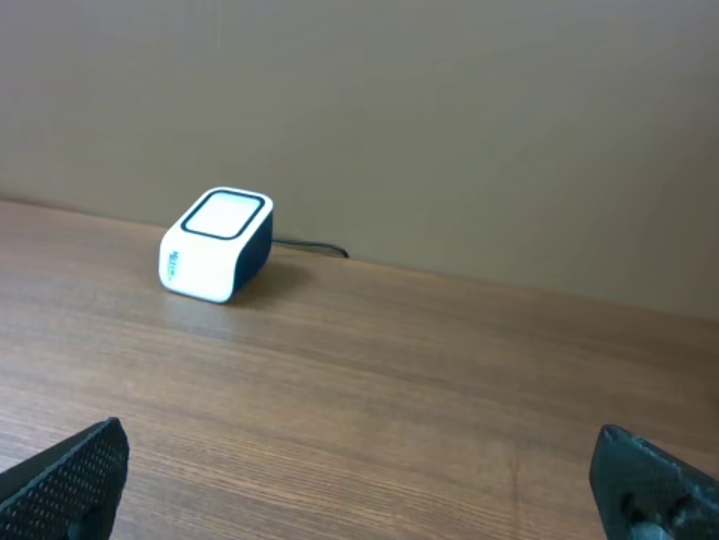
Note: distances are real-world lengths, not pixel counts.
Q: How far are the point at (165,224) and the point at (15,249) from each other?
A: About 18.1 centimetres
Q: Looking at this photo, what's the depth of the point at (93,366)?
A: About 40.1 centimetres
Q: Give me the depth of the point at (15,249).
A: About 57.8 centimetres
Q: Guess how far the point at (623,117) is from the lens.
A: About 51.7 centimetres
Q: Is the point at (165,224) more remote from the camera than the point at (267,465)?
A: Yes
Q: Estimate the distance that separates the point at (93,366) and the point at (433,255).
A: About 40.2 centimetres
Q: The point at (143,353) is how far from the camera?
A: About 42.4 centimetres
